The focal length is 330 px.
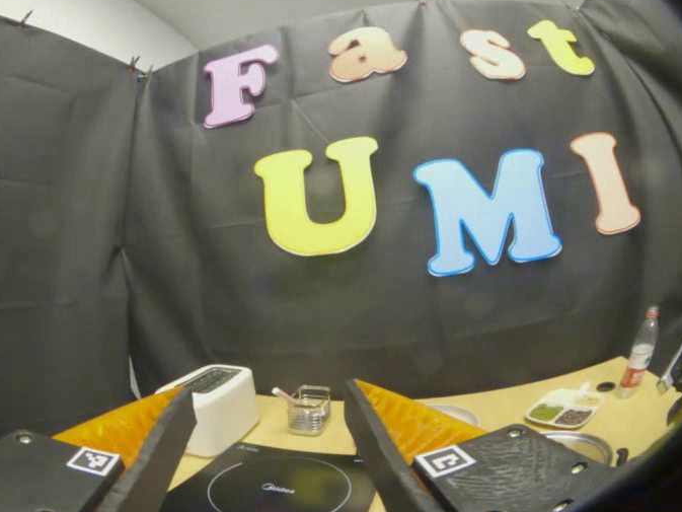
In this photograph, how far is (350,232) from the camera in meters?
0.837

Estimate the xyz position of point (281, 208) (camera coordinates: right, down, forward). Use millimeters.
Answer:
(-162, -147, 863)

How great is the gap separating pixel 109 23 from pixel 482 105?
216.5cm

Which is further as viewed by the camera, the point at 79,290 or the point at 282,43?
the point at 282,43

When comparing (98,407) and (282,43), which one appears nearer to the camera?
(98,407)

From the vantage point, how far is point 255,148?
0.891m

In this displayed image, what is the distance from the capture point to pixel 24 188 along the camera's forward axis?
581 mm

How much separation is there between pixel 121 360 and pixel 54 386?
10.45 inches

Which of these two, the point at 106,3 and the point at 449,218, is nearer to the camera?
the point at 449,218

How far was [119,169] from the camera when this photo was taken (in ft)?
3.036

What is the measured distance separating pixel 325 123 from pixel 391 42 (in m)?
0.409

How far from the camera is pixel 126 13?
48.29 inches

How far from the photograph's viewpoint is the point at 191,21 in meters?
1.712

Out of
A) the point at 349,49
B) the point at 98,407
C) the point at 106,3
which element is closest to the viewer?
the point at 98,407

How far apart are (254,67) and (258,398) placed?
1217 millimetres

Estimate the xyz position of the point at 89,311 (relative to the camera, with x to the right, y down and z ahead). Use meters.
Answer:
(-0.743, 0.219, 0.755)

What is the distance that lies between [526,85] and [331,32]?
2.239ft

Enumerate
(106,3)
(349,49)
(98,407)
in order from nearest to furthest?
(98,407), (349,49), (106,3)

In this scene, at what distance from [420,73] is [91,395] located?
1.490 metres

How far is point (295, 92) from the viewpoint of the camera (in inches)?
34.67

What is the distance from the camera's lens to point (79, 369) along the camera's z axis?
0.673 meters

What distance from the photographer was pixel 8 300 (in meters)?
0.509

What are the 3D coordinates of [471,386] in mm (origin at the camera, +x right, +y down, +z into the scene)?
(383, 415, 794)
